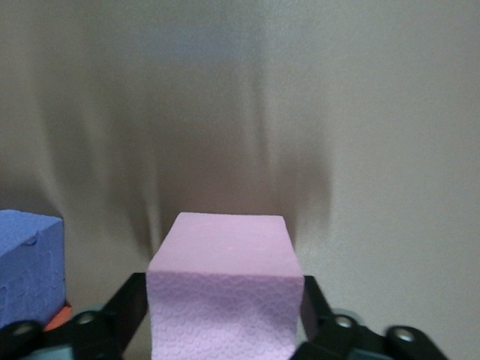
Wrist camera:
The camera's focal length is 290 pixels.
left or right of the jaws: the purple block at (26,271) Left
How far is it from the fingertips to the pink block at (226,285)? 0.052 m
